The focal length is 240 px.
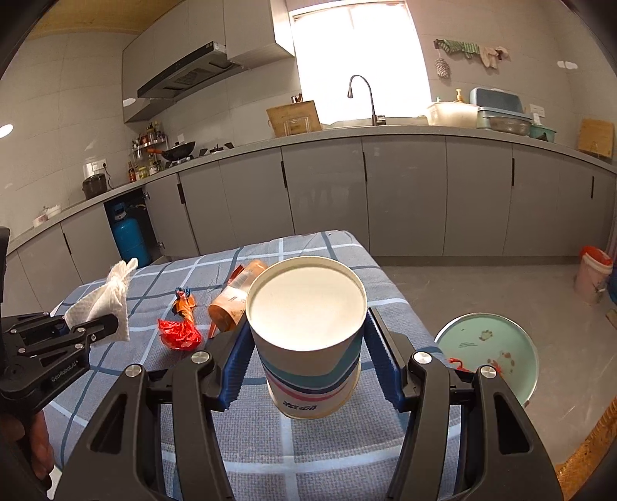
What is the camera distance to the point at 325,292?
0.333ft

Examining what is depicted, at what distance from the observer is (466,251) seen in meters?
1.12

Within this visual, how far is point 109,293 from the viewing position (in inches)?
5.98

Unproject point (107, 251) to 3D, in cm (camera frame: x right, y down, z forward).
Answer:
(-144.2, -1.1, 125.1)

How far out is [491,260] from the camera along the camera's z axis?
42.86 inches

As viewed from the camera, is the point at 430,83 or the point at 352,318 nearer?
the point at 352,318

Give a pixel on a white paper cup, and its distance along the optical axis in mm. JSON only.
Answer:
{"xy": [308, 331], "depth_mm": 87}

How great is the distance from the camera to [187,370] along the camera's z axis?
0.06m

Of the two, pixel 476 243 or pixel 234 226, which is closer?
pixel 476 243

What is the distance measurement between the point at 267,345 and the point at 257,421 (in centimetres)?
16.2

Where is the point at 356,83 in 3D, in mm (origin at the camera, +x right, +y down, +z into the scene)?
(314, -1138, 1274)

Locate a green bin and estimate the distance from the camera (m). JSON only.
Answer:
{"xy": [488, 355], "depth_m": 0.364}

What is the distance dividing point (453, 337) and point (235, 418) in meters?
0.40

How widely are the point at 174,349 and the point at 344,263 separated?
32.3 cm

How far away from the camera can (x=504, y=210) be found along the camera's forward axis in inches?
37.16

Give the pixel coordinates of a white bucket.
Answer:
[592,273]

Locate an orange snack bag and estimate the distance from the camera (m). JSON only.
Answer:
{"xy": [235, 296], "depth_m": 0.322}

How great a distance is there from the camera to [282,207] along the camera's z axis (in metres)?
1.33

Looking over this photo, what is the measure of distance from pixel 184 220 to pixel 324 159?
111.4cm

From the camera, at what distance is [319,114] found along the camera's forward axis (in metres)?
1.52

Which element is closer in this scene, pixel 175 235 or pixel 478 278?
pixel 478 278

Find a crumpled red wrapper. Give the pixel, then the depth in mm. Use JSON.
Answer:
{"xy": [180, 332], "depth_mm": 262}
